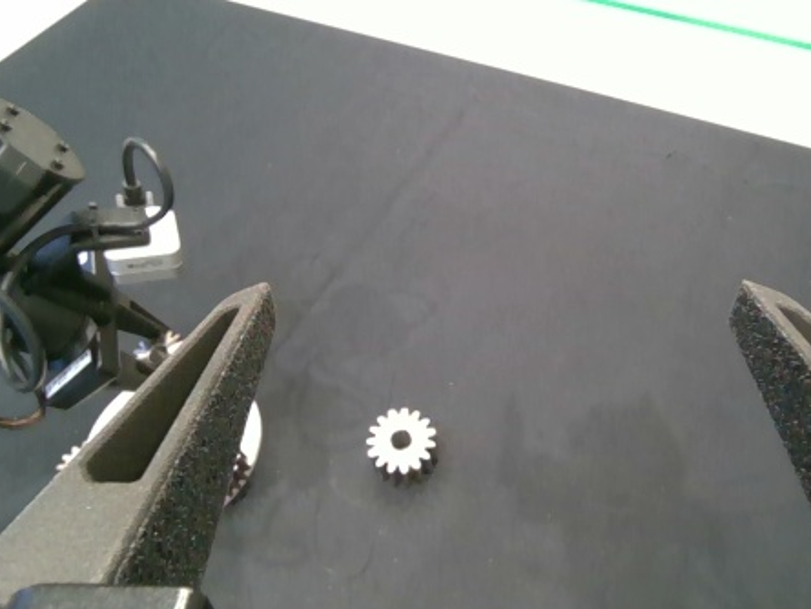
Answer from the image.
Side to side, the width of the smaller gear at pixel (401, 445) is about 5 cm.
